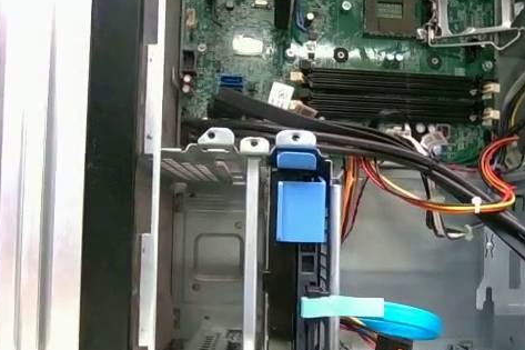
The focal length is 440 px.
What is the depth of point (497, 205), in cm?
25.5
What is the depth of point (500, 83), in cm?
35.8
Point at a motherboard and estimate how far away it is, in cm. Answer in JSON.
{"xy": [320, 20], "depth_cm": 33.6}
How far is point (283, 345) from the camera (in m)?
0.192
